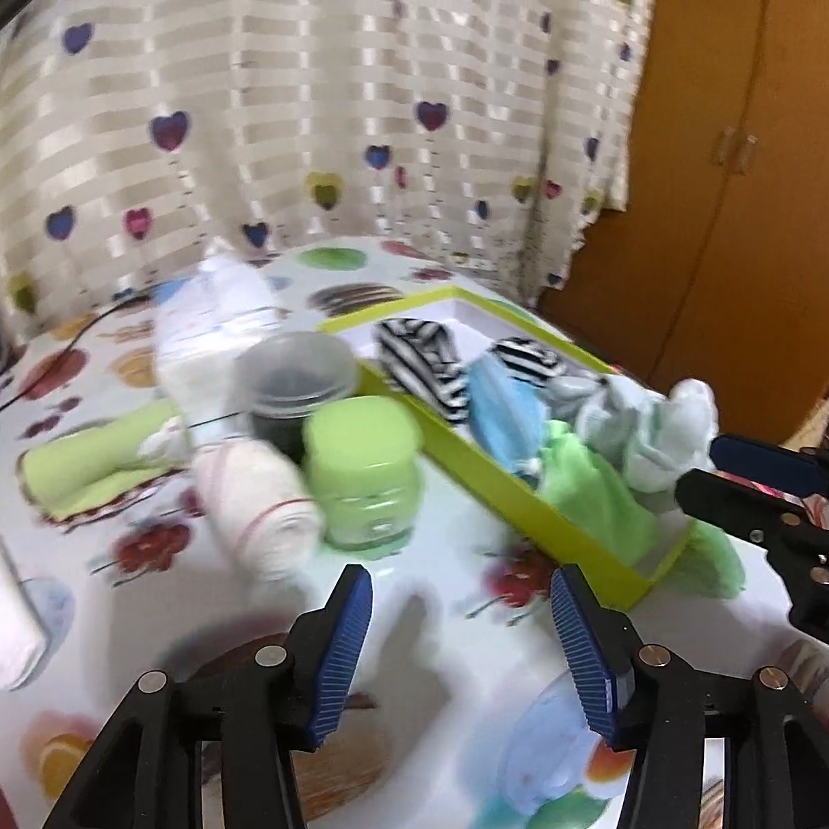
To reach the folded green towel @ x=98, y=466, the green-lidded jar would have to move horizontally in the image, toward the left.
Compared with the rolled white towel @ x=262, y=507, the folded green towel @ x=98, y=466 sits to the left in the photo.
